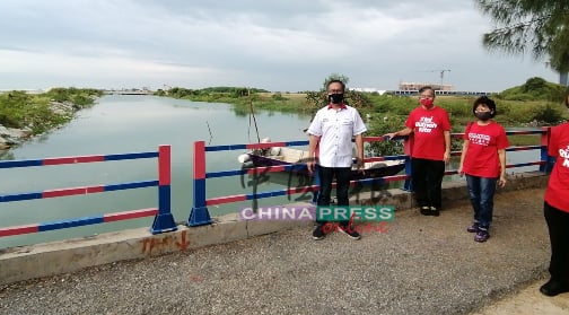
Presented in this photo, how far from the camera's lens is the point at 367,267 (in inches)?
131

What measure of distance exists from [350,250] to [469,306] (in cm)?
114

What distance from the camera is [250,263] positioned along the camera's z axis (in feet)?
11.1

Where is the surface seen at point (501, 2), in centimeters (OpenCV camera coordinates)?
(423, -301, 779)

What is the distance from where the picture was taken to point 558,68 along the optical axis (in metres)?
7.58

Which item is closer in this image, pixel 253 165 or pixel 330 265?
pixel 330 265

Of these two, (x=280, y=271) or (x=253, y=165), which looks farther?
(x=253, y=165)

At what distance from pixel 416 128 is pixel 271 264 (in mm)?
2251

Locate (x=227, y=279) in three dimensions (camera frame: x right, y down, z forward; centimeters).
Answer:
(-43, 92, 311)

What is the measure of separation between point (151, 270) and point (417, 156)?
2919 millimetres

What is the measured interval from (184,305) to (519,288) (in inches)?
97.0

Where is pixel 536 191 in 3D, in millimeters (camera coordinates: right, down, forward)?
(3787, 508, 6034)

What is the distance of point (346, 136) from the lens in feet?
12.3

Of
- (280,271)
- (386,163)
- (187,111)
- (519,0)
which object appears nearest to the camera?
(280,271)

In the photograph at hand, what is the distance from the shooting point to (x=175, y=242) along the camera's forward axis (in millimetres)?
3591

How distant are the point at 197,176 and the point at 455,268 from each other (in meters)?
2.36

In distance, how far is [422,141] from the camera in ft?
14.3

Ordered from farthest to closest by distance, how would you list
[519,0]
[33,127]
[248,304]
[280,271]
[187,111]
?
[187,111] > [33,127] > [519,0] > [280,271] > [248,304]

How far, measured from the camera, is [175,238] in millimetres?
3589

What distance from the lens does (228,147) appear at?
3897mm

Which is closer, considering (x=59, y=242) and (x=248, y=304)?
(x=248, y=304)

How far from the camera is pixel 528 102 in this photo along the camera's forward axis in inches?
1501

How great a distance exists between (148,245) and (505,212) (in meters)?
4.10
